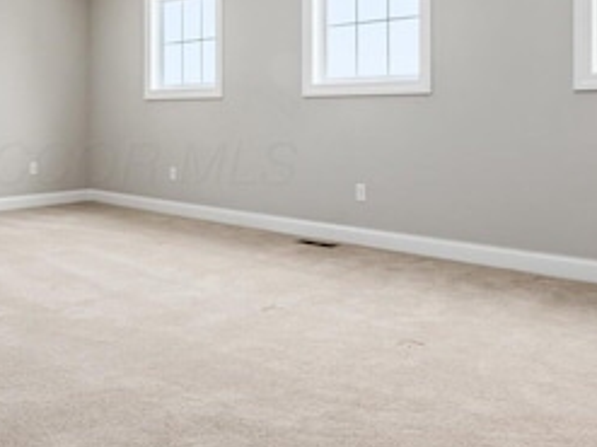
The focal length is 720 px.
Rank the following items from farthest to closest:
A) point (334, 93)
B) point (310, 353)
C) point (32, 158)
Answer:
point (32, 158)
point (334, 93)
point (310, 353)

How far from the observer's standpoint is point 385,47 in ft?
18.5

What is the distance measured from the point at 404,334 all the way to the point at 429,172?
2.10m

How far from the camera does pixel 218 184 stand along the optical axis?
668cm

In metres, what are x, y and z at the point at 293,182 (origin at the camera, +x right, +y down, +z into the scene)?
(-0.07, -0.35, 6.15)

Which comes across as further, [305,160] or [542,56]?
[305,160]

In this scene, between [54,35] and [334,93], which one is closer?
[334,93]

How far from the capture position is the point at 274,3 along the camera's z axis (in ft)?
20.1

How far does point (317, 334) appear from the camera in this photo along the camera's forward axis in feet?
11.3

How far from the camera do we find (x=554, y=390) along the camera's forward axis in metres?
2.97

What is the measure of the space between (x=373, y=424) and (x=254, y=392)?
1.45 ft

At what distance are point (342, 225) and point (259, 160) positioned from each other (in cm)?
99

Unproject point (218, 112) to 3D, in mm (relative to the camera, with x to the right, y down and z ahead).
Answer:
(-754, -1039, 6626)

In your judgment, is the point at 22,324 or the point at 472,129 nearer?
the point at 22,324

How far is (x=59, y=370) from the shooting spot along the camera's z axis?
276 centimetres

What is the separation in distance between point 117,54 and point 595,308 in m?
5.23

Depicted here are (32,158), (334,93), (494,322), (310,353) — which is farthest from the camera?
(32,158)

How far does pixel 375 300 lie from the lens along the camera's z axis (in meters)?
4.11

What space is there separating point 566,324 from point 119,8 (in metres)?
5.47

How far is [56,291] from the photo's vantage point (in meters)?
3.95

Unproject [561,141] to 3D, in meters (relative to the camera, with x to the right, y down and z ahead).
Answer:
(1.57, -0.53, 4.84)

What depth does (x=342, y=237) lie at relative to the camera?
5861 mm

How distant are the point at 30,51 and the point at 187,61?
5.57ft
